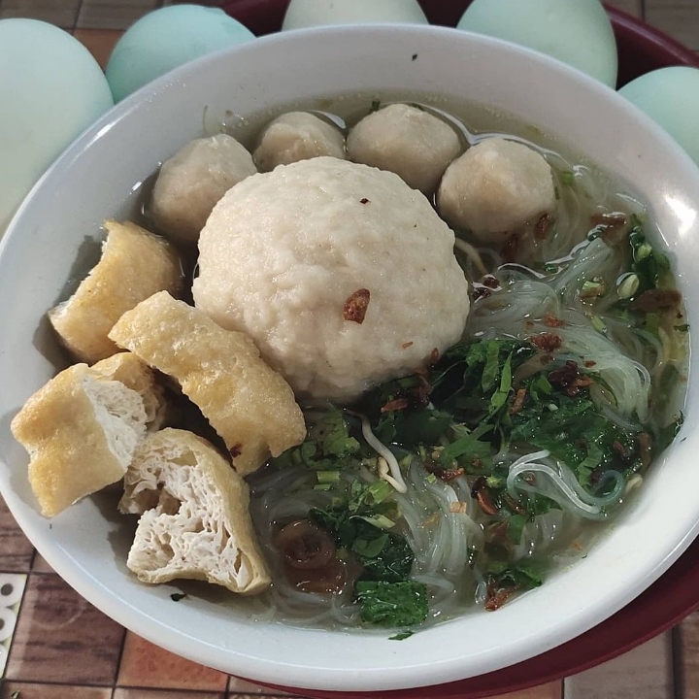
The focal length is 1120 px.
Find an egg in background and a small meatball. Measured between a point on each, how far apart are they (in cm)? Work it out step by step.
Egg in background: at (170, 44), depth ≈ 34.8 cm
Small meatball: at (405, 145), depth ≈ 32.7 cm
Offset across the image ≈ 8.0 cm
Depth offset = 34.8 − 32.7 = 2.1 cm
Total distance = √(offset across the image² + depth offset²) = √(8.0² + 2.1²) = 8.3 cm
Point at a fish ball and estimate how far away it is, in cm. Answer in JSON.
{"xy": [496, 189], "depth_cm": 31.5}
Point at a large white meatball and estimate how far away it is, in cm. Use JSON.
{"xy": [333, 274], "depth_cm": 28.3}
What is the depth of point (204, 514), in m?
0.28
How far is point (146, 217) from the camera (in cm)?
33.2
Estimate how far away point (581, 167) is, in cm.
33.8
